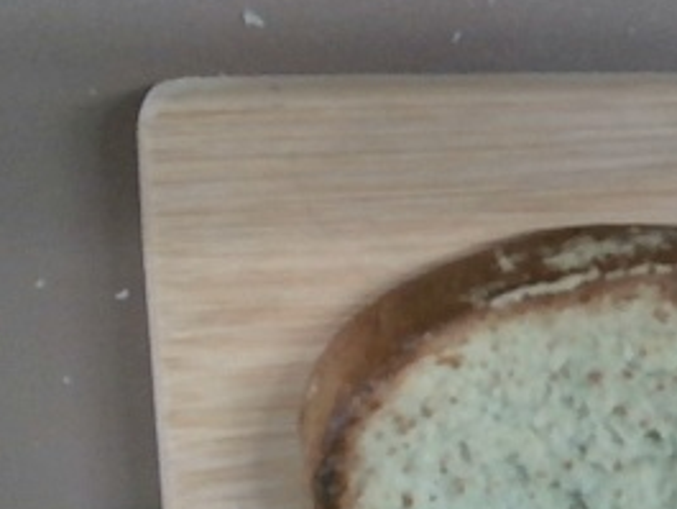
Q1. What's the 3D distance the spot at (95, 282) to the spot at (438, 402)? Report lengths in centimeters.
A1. Close to 5.8 cm.

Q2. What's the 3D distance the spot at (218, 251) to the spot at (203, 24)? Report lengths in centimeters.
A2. Close to 3.4 cm.

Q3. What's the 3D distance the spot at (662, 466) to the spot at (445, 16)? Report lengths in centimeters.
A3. Close to 7.6 cm.

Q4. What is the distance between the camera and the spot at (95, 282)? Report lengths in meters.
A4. It's 0.159 m away.

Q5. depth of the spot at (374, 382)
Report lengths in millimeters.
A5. Roughly 137 mm.

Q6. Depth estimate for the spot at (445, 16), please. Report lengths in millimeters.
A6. 154 mm or so.

